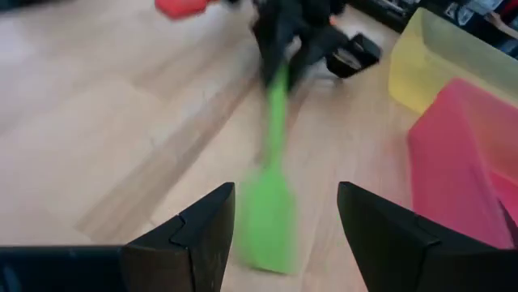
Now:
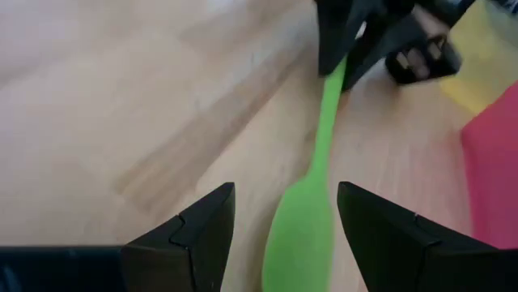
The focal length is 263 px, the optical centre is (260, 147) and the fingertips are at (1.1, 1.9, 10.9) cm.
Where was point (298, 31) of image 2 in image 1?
[248, 60]
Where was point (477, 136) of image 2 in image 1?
[422, 135]
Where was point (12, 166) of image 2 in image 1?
out of view
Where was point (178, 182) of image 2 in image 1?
[135, 214]
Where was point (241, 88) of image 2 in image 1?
[194, 120]
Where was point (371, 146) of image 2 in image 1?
[321, 155]
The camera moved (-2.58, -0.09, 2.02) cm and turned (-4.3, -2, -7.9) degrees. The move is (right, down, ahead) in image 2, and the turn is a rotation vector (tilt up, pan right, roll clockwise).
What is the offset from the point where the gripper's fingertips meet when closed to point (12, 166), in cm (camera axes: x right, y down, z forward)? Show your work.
Same point in image 1: out of view, so can't triangulate
Depth by eye ~ 10.1 cm
Right of the camera = (x - centre x) * depth / focal length = (12 - 260) * 10.1 / 263 = -9.5 cm
Down from the camera = (y - centre y) * depth / focal length = (166 - 147) * 10.1 / 263 = 0.7 cm
From the fingertips = (right, down, depth) - fingertips = (-9.5, 0.7, 10.1) - (1.1, 1.9, 10.9) = (-10.6, -1.2, -0.8) cm
Would closing now pinch that exact spot? no
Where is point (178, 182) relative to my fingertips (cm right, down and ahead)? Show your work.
Same point in image 1: (135, 214)
Lens distortion: small
Corrected for the turn = (135, 214) rotated by (4.3, 2, 7.9) degrees = (141, 176)
Parallax in x = 141 - 178 = -37 px
Pixels from centre = 141 - 260 = -119 px
Depth = (focal length * move right - pixels from centre * move ahead) / parallax = (263 * (-2.58) - (-119) * 2.02) / (-37) = (-678.54 - (-240.38)) / (-37) = -438.16 / (-37) = 11.8 cm
Right of the camera = (x - centre x) * depth / focal length = (178 - 260) * 11.8 / 263 = -3.7 cm
Down from the camera = (y - centre y) * depth / focal length = (182 - 147) * 11.8 / 263 = 1.6 cm
From the fingertips = (right, down, depth) - fingertips = (-3.7, 1.6, 11.8) - (1.1, 1.9, 10.9) = (-4.8, -0.3, 0.9) cm
Would closing now pinch that exact spot? maybe
